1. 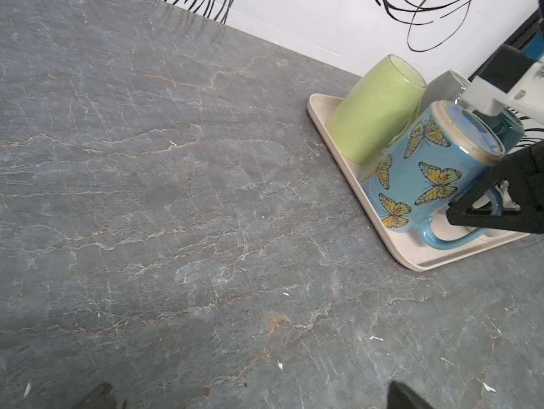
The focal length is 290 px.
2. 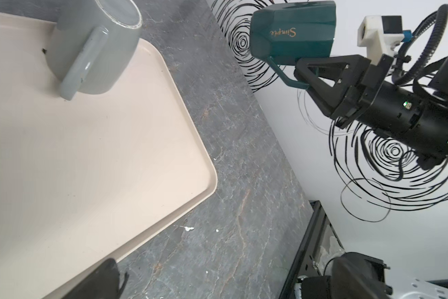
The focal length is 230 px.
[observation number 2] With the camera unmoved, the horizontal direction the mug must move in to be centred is right.
